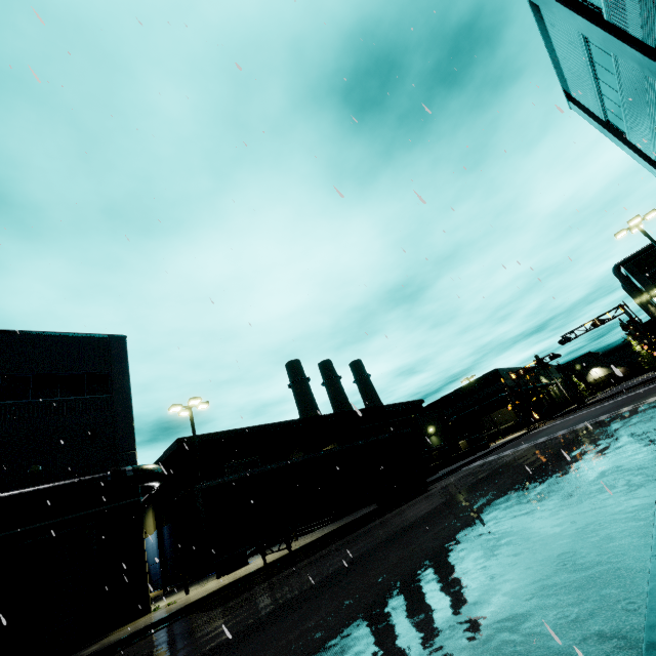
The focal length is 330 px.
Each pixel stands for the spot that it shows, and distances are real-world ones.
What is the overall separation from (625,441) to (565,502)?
6131mm

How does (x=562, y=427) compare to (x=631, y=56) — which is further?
(x=562, y=427)

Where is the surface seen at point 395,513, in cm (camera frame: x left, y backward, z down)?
(-348, -1700, 959)

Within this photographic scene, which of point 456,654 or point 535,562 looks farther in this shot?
point 535,562

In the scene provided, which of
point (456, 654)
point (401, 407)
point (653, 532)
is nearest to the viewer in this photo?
point (456, 654)

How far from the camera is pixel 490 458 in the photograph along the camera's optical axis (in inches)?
1052

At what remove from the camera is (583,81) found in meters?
14.9

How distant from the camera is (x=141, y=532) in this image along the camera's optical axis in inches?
640

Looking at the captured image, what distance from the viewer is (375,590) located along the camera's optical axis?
20.5ft

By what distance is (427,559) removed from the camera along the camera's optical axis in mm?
6879

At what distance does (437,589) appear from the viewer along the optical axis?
16.8 ft

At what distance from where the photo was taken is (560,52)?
14641 mm

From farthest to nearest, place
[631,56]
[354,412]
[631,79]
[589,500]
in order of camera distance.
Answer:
[354,412] > [631,79] > [631,56] > [589,500]

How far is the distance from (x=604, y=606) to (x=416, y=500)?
1713 cm

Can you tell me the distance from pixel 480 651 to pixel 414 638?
105 centimetres

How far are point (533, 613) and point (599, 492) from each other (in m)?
4.52

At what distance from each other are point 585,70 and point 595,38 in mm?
3768

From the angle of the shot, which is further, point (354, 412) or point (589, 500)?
point (354, 412)

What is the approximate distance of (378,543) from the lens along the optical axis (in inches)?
421

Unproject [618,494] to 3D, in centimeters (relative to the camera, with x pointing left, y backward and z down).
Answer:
(-532, -601, 305)

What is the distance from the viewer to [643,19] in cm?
883

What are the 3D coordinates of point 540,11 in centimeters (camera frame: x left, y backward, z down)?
(-857, -1321, -1274)

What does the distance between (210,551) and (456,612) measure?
35.1 ft
